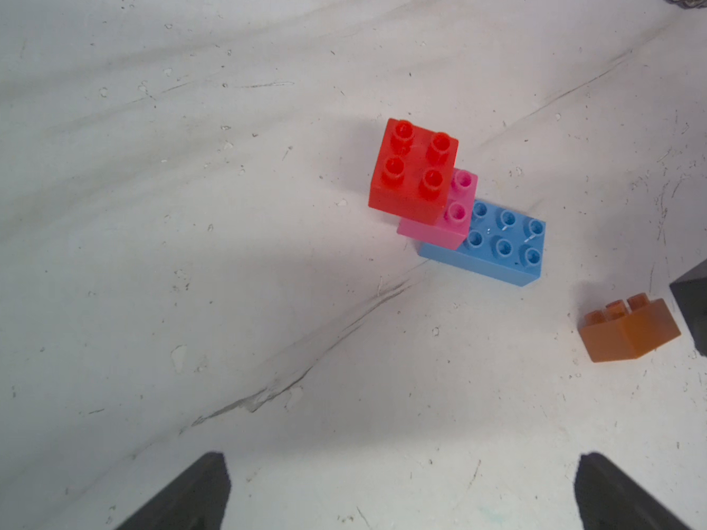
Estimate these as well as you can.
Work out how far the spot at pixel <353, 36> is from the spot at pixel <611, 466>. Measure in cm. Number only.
24.9
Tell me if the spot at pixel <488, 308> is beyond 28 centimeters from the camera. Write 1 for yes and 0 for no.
0
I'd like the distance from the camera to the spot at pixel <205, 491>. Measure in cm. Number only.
9.0
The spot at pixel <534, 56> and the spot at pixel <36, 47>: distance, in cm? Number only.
29.8
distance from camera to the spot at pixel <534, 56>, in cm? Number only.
23.9
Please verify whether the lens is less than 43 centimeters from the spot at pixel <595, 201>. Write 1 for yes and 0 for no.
1
